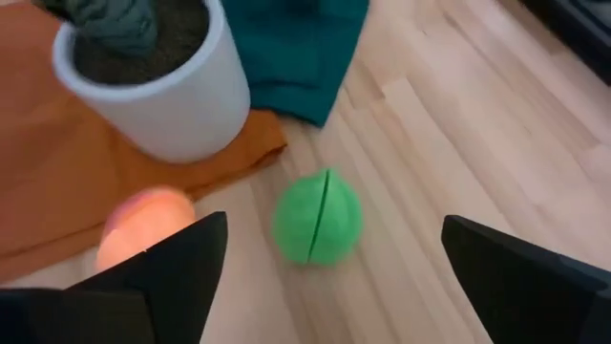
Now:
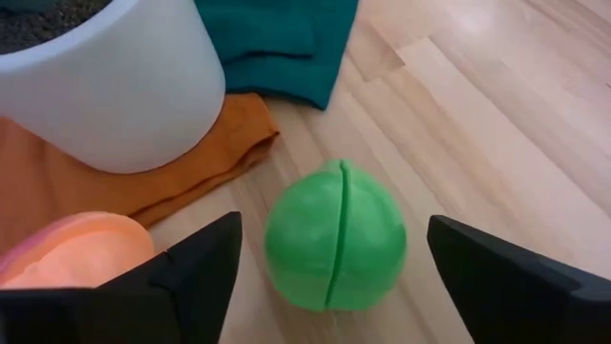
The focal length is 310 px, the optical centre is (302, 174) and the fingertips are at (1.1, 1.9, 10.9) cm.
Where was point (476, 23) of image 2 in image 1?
[443, 68]
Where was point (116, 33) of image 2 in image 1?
[191, 81]
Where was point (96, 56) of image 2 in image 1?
[177, 92]
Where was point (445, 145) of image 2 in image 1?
[405, 162]
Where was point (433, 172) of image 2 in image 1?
[394, 181]
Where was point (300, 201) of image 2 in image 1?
[298, 194]
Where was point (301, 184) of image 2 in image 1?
[299, 183]
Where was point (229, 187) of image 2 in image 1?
[248, 180]
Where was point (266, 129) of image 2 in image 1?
[278, 141]
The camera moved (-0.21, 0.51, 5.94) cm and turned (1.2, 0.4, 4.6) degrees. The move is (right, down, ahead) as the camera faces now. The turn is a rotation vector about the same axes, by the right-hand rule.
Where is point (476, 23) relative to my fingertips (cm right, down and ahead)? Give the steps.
Same point in image 1: (443, 68)
Lens distortion: small
With the camera's turn undone = (443, 68) rotated by (-1.2, -0.4, -4.6) degrees = (431, 65)
Disparity in x = 431 - 476 = -45 px
Pixels from centre = 431 - 302 = 129 px
Depth = (focal length × move right - pixels from centre × move ahead) / disparity = (310 × (-0.21) - 129 × 5.94) / (-45) = (-65.1 - 766.26) / (-45) = -831.36 / (-45) = 18.5 cm
Right of the camera = (x - centre x) × depth / focal length = (476 - 302) × 18.5 / 310 = 10.4 cm
Down from the camera = (y - centre y) × depth / focal length = (23 - 174) × 18.5 / 310 = -9.0 cm
Offset = (right, down, depth) - fingertips = (10.4, -9.0, 18.5) - (1.1, 1.9, 10.9) = (9.3, -10.9, 7.6) cm
Between the fingers? no
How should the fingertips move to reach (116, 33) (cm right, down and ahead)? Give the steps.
Same point in image 1: (191, 81)
Lens distortion: small
With the camera's turn undone = (191, 81) rotated by (-1.2, -0.4, -4.6) degrees = (182, 97)
Disparity in x = 182 - 116 = 66 px
Pixels from centre = 182 - 302 = -120 px
Depth = (focal length × move right - pixels from centre × move ahead) / disparity = (310 × (-0.21) - (-120) × 5.94) / 66 = (-65.1 - (-712.8)) / 66 = 647.7 / 66 = 9.8 cm
Right of the camera = (x - centre x) × depth / focal length = (116 - 302) × 9.8 / 310 = -5.9 cm
Down from the camera = (y - centre y) × depth / focal length = (33 - 174) × 9.8 / 310 = -4.5 cm
Offset = (right, down, depth) - fingertips = (-5.9, -4.5, 9.8) - (1.1, 1.9, 10.9) = (-7.0, -6.4, -1.1) cm
Between the fingers? no
